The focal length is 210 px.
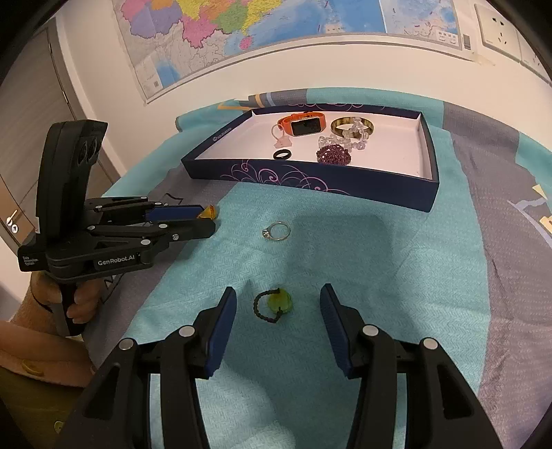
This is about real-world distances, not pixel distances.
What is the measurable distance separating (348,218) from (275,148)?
0.160 m

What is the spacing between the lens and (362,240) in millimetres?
145

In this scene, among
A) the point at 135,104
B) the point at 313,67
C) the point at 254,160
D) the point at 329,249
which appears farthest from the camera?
the point at 135,104

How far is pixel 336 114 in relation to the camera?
0.917 ft

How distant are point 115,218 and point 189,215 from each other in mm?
77

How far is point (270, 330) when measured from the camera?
4.72 inches

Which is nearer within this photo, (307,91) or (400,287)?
(400,287)

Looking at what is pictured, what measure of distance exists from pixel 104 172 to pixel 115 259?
1440 millimetres

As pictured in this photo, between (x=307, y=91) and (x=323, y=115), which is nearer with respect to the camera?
(x=323, y=115)

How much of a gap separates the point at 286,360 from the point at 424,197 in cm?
15.3

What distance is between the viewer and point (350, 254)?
141mm

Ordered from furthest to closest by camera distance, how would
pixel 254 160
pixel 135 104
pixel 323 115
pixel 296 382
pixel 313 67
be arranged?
pixel 135 104 → pixel 313 67 → pixel 323 115 → pixel 254 160 → pixel 296 382

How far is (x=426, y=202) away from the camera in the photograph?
0.449ft

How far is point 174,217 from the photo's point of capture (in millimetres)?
185

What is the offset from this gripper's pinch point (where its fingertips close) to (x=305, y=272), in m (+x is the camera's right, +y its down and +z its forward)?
(0.018, -0.014, 0.011)

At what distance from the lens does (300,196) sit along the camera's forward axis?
193 millimetres

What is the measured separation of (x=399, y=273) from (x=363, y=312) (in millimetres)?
37

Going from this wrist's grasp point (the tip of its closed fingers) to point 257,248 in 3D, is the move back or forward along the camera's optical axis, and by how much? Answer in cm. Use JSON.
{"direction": "forward", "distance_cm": 3.5}

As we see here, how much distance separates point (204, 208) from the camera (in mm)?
218

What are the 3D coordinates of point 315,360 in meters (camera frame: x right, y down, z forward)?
(0.021, 0.067, 0.102)

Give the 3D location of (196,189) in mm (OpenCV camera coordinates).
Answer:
(-104, -64, 253)

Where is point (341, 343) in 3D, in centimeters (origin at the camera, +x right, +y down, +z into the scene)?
(2.6, 4.2, 7.6)

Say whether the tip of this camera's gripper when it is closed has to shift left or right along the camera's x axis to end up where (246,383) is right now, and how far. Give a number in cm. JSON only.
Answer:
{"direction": "left", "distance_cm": 1.9}

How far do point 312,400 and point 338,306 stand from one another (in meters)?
0.055

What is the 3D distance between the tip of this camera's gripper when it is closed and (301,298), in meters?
0.014

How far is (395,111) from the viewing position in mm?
231

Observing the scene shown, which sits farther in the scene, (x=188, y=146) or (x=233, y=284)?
(x=188, y=146)
